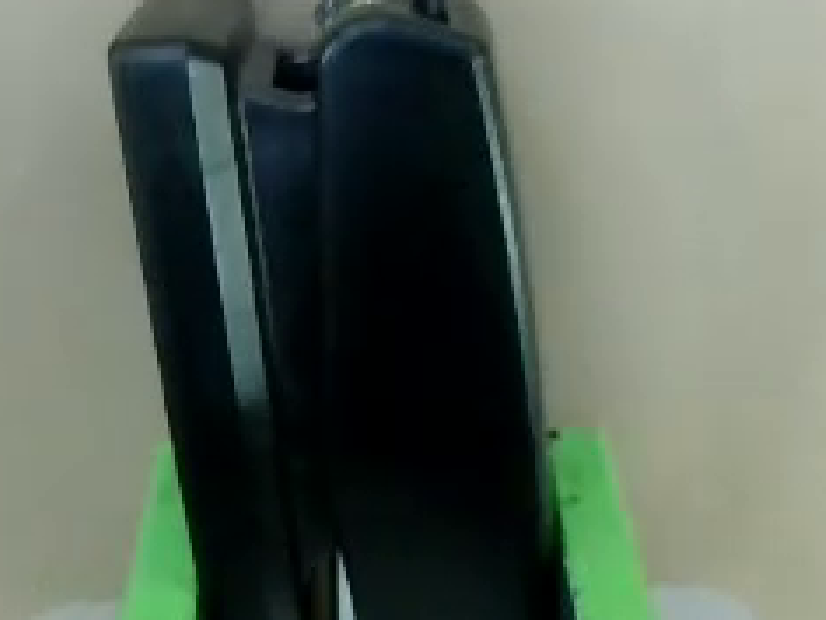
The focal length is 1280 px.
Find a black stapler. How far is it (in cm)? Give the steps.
Position in the image: (348, 453)
Edge pixels: (181, 479), (544, 421)
Size in pixels = sqrt((544 - 181)^2 + (479 - 421)^2) = 368 px
Real size ≈ 3.5 cm
Distance from the camera = focal length * real size / size in pixels = 1280 * 3.5 / 368 = 12.2 cm
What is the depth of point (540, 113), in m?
0.147
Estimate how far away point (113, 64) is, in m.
0.110
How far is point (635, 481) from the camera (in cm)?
16.3
